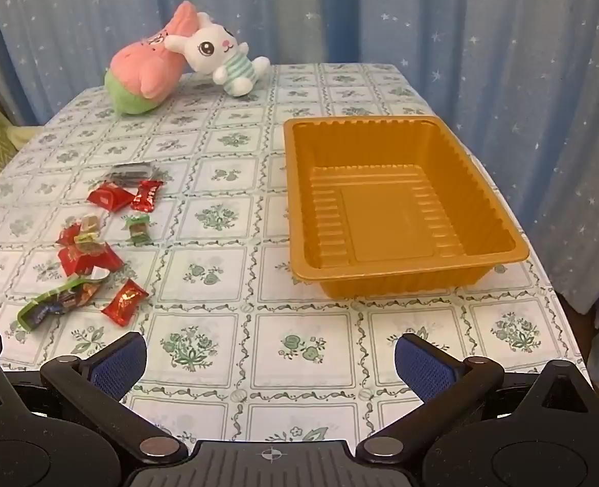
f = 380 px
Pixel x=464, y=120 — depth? Around 36.2 inches
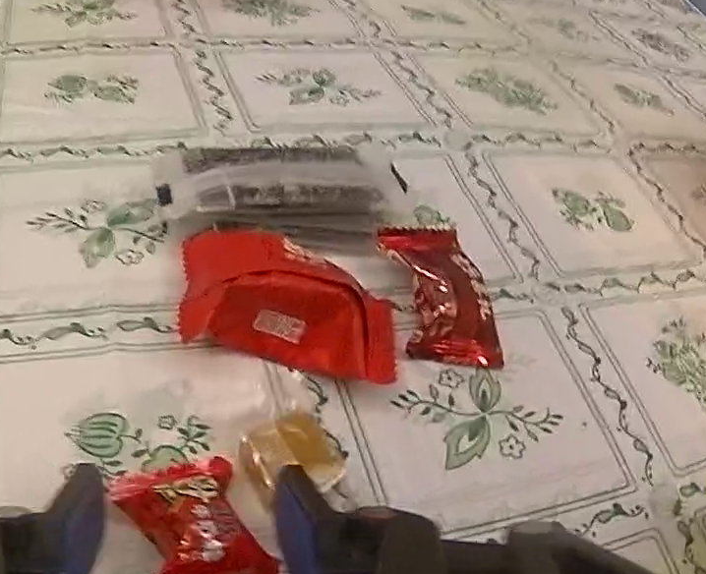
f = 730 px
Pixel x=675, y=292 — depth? Around 11.0 inches
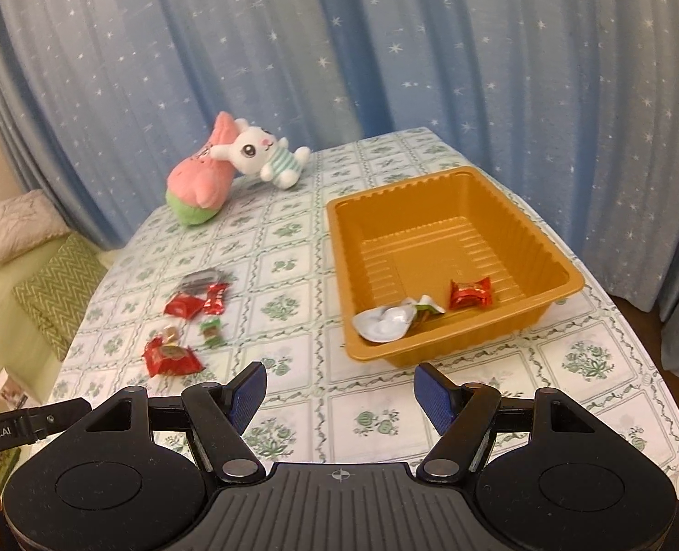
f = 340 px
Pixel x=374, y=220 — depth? Around 18.4 inches
